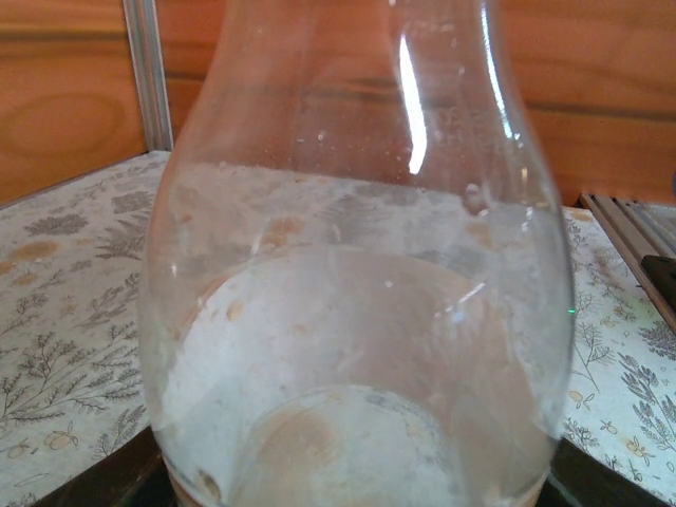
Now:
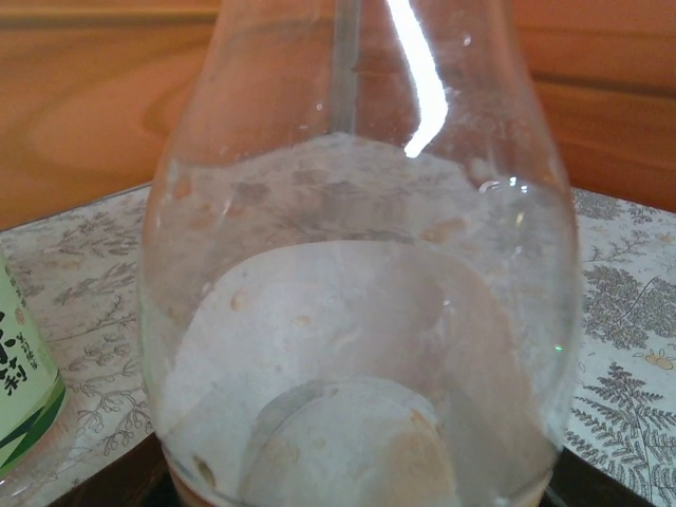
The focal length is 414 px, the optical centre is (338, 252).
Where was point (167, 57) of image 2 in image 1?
out of view
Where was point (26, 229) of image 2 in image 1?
out of view
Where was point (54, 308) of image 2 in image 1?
out of view
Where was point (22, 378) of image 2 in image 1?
out of view
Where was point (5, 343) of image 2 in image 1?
out of view
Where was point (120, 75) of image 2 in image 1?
out of view
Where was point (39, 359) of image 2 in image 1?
out of view
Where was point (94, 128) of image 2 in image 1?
out of view
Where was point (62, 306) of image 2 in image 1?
out of view
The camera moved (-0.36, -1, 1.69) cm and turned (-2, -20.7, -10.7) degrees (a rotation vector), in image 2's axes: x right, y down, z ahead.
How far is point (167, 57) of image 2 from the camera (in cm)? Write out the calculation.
Match in image 1: out of view, so can't triangulate
Depth ≈ 52.8 cm
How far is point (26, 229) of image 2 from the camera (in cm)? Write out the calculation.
Match in image 1: out of view, so can't triangulate
Depth ≈ 41.1 cm
